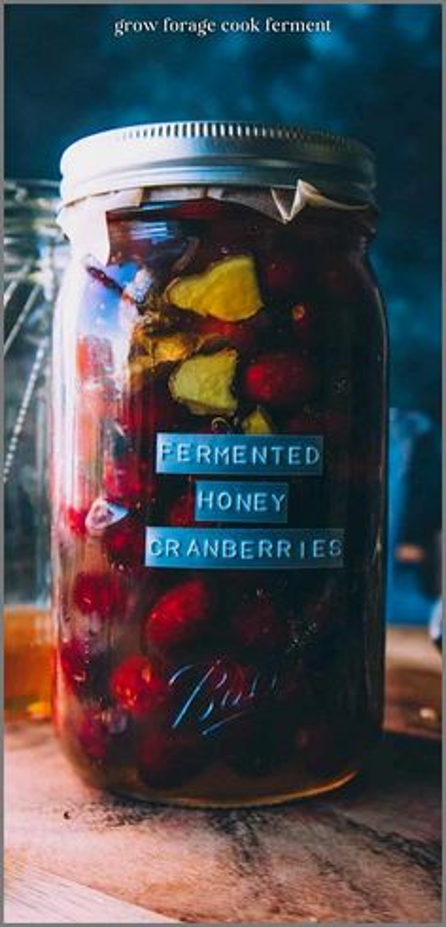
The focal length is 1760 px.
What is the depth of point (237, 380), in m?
0.470
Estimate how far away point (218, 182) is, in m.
0.480
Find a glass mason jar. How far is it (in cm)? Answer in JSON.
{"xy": [218, 463], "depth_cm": 47.1}
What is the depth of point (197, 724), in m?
0.478
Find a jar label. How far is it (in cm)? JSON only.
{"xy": [244, 548], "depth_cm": 47.4}
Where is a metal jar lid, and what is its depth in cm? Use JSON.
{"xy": [216, 157], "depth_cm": 47.9}
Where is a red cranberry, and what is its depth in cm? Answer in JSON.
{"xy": [280, 380], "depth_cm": 47.4}
